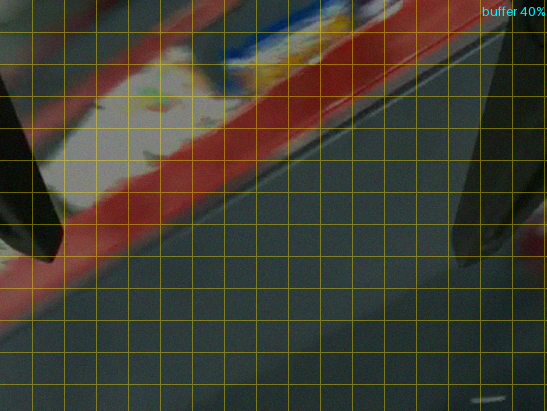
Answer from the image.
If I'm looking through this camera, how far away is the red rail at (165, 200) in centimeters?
27.7 centimeters
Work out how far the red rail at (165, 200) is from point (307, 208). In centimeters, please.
8.0 centimeters
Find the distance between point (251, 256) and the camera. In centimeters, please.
30.4 centimeters
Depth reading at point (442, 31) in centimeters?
25.3 centimeters
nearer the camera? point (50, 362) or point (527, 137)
point (527, 137)
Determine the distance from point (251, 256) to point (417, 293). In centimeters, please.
12.3 centimeters
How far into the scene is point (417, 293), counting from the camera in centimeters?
34.4 centimeters
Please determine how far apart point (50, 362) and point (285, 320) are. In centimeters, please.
15.3 centimeters
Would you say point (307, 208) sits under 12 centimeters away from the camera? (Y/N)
N
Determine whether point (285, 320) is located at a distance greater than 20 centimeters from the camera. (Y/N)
Y
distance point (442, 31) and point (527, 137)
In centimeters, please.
18.9 centimeters
